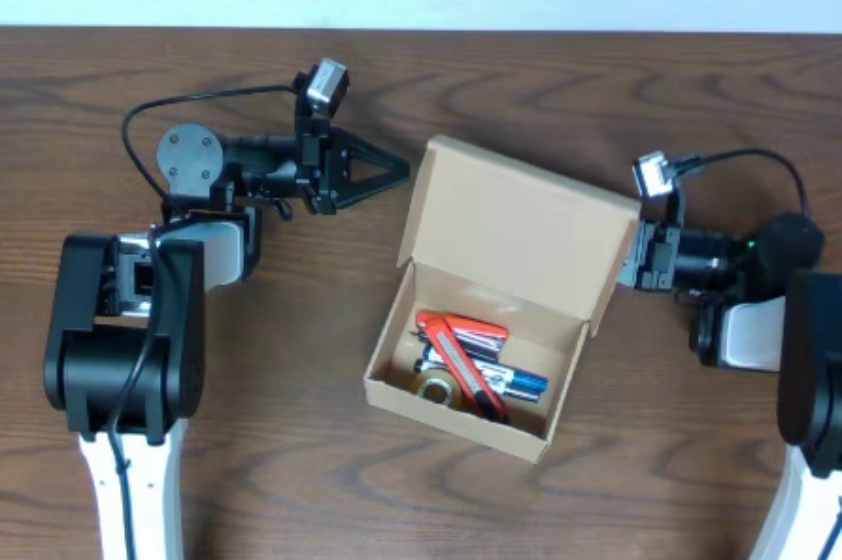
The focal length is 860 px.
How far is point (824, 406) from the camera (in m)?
0.547
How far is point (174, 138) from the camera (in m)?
0.720
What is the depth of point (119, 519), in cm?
61.9
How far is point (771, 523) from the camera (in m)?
0.647
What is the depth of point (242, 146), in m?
0.795
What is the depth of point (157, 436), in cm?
58.8
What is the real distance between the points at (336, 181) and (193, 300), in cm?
24.2
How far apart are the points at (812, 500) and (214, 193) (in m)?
0.525
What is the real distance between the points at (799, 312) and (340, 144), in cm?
42.5
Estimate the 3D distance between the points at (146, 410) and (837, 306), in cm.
47.1
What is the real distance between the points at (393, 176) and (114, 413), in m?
0.352
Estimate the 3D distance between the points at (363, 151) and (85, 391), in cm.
35.5
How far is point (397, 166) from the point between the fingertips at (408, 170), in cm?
1.2
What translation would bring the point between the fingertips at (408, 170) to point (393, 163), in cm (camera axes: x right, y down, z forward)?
-1.4, -0.6, -0.7
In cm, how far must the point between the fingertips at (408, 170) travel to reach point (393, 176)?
1.7
